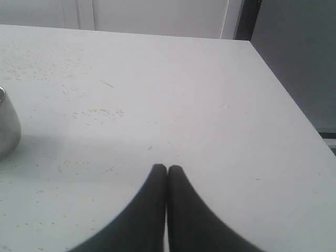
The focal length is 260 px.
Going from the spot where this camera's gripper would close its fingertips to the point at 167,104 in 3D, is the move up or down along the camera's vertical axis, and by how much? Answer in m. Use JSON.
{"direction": "up", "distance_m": 0.051}

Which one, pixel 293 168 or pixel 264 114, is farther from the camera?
pixel 264 114

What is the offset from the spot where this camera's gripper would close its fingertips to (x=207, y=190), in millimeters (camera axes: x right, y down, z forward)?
(44, 53, 177)

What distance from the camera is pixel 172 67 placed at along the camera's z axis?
543mm

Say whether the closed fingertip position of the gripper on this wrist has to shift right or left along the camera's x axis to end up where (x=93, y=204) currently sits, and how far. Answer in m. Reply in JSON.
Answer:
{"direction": "left", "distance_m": 0.081}

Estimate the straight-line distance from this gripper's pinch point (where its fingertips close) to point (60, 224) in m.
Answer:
0.19

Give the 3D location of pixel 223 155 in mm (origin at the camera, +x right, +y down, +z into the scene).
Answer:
(74, 53, 342)

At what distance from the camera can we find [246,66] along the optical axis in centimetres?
55.5

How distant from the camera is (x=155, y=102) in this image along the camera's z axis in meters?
0.44

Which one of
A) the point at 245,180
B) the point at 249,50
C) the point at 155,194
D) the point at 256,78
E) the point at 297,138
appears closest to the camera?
the point at 155,194

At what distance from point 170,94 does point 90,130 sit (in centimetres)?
15.5

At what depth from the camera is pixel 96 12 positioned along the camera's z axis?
95.3cm

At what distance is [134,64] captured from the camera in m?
0.55

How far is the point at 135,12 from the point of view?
96.9 centimetres

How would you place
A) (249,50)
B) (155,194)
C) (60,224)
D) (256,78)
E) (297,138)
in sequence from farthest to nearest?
(249,50)
(256,78)
(297,138)
(60,224)
(155,194)

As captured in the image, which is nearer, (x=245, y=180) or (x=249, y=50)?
(x=245, y=180)

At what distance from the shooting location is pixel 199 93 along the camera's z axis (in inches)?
18.23

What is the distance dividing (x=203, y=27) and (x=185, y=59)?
49.0 centimetres

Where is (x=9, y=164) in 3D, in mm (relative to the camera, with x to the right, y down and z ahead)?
(-194, 61, 320)

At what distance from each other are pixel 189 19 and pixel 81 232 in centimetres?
89.1

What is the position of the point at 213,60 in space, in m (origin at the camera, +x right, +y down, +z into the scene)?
(0.103, -0.121, 0.574)

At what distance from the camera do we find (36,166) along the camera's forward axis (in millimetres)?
319

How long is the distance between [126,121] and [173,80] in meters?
0.15

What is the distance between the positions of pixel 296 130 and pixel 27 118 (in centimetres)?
40.3

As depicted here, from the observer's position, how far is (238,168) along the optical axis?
12.78 inches

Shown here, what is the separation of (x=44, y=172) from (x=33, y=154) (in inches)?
1.54

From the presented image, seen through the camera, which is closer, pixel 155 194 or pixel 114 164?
pixel 155 194
